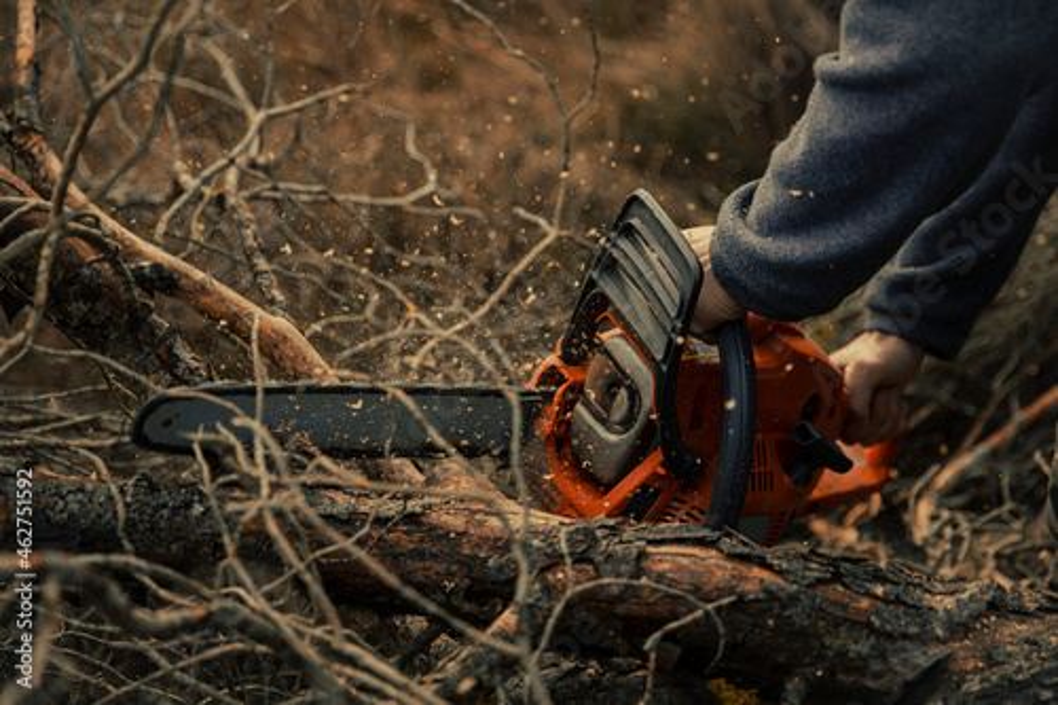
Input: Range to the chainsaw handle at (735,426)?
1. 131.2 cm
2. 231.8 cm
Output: 1.
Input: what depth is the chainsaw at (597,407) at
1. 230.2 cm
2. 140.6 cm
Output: 2.
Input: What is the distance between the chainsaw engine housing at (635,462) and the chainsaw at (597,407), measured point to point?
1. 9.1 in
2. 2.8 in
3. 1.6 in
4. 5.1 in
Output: 2.
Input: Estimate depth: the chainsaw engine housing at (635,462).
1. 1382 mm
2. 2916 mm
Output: 1.
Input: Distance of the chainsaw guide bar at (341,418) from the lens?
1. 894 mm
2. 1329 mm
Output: 2.
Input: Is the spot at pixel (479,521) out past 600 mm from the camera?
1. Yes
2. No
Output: 1.
